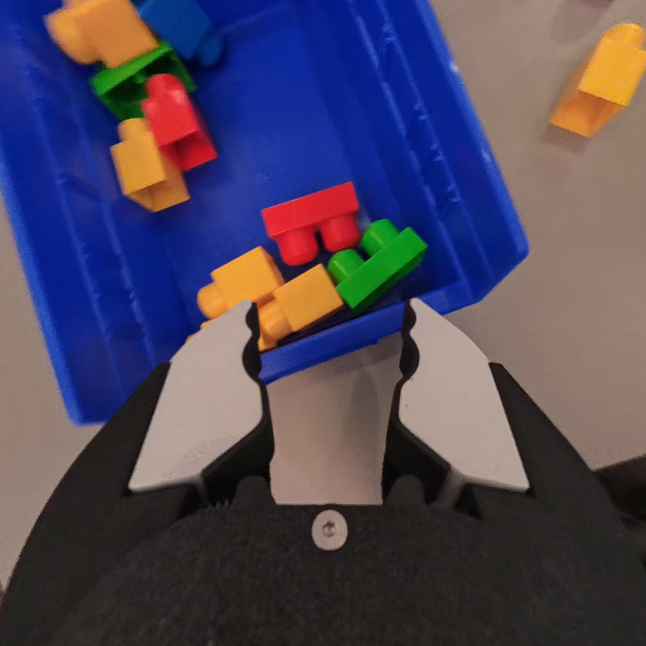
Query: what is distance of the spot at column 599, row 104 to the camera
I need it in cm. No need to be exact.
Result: 20 cm
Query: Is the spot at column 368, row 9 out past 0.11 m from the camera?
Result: Yep
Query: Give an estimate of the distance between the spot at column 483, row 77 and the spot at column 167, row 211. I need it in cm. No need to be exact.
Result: 27 cm
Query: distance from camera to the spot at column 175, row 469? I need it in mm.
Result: 63 mm
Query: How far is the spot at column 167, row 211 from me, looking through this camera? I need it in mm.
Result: 247 mm
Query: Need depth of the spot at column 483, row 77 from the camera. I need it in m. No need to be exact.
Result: 0.22 m
